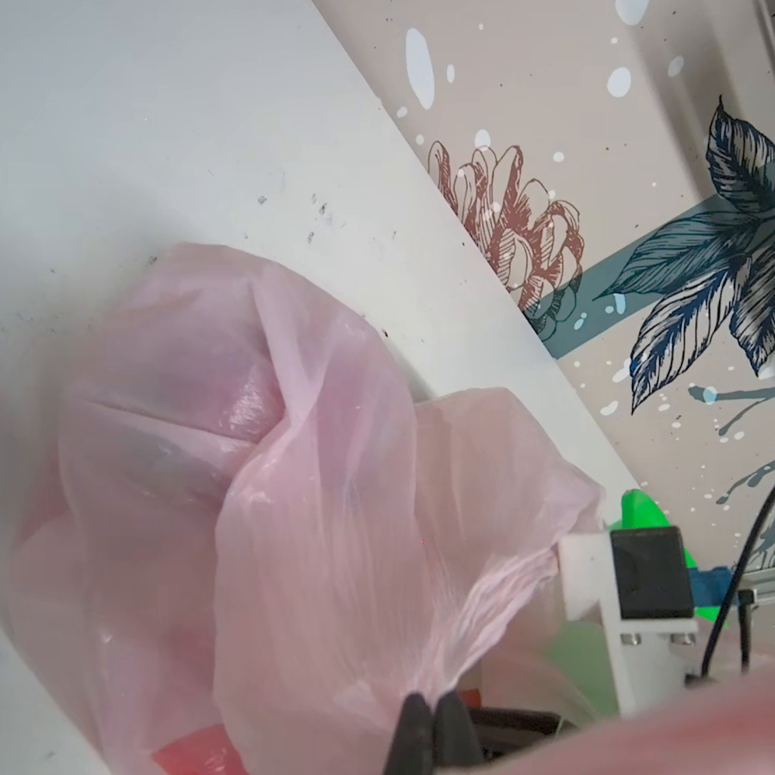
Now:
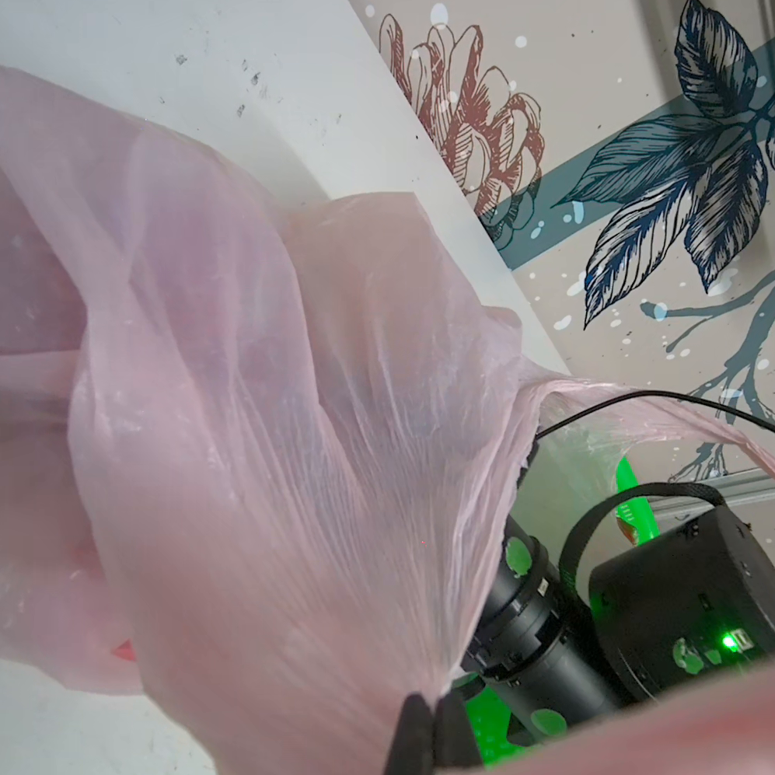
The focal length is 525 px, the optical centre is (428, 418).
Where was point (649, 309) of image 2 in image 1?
[698, 393]
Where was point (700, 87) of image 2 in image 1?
[734, 186]
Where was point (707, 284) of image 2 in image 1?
[757, 367]
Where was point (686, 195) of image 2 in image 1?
[728, 284]
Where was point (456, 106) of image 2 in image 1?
[499, 215]
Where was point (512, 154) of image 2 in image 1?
[553, 253]
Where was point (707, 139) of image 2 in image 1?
[745, 232]
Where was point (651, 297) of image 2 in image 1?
[699, 381]
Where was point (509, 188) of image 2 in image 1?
[551, 284]
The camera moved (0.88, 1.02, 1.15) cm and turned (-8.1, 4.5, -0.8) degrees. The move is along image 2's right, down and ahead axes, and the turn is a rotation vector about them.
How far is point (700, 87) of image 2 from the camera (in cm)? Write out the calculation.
Same point in image 1: (734, 186)
Lens distortion: small, but non-square pixels can throw off triangulation
Estimated depth ~ 53.9 cm
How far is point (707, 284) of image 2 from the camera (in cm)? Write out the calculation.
Same point in image 1: (757, 367)
Lens distortion: small, but non-square pixels can throw off triangulation
Estimated depth ~ 69.8 cm
